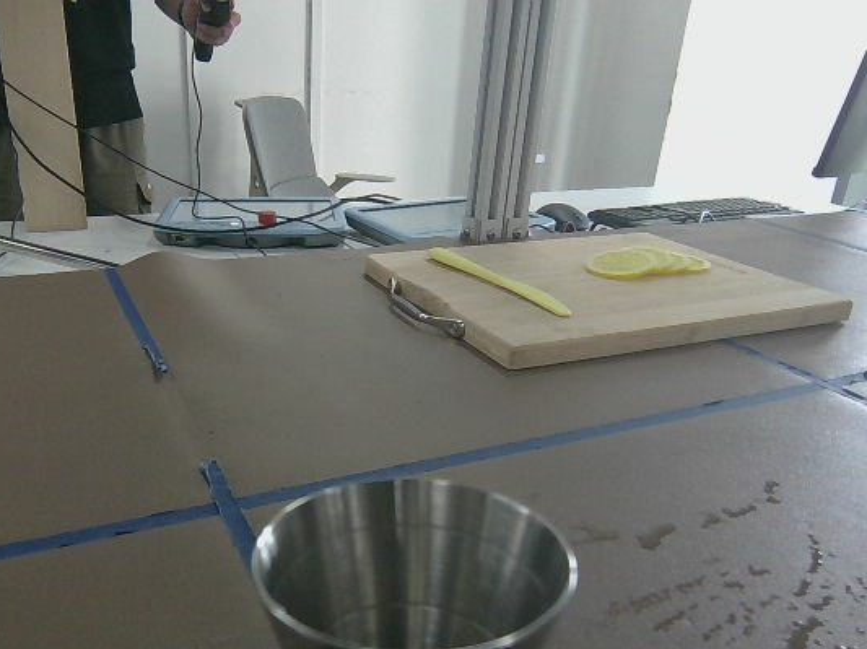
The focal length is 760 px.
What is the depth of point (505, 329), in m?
0.518
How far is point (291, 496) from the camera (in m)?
0.357
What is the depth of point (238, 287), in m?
0.640
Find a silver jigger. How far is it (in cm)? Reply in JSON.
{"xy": [413, 594], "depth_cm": 19.9}
